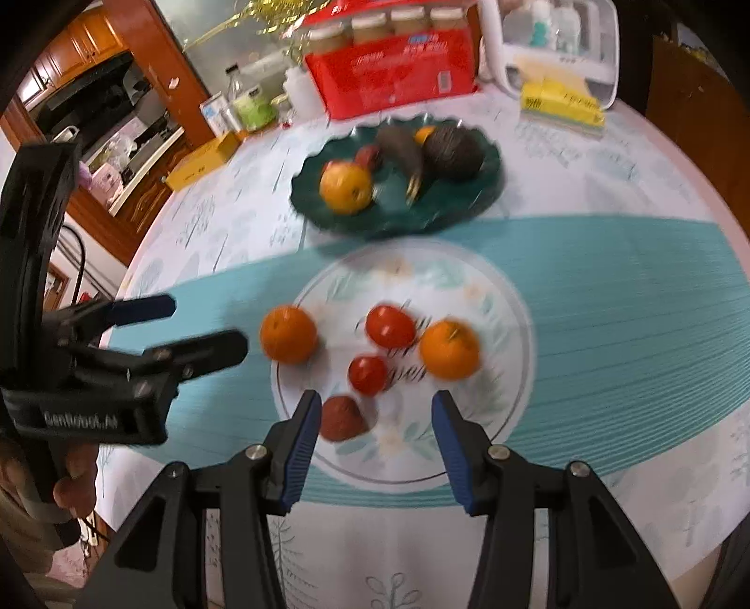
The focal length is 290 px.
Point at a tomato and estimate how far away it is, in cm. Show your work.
Position in the image: (389, 326)
Endpoints: (383, 347), (398, 308)
Apparent size = √((398 − 383)² + (347 − 308)²) = 42 px
Actual size ≈ 2.7 cm
Distance from the camera = focal length × actual size ÷ apparent size = 290 × 2.7 ÷ 42 = 18.6 cm
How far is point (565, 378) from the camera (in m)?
0.164
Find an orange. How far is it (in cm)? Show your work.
Position in the image: (287, 335)
Endpoints: (288, 305), (288, 363)
Apparent size = 363 − 305 = 58 px
Actual size ≈ 4.3 cm
Distance from the camera = focal length × actual size ÷ apparent size = 290 × 4.3 ÷ 58 = 21.5 cm
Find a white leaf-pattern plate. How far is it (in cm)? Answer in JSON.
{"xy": [438, 280], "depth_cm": 22.4}
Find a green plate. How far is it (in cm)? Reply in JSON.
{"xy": [444, 195], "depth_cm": 26.1}
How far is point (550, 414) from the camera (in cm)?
15.7
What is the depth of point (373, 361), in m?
0.183
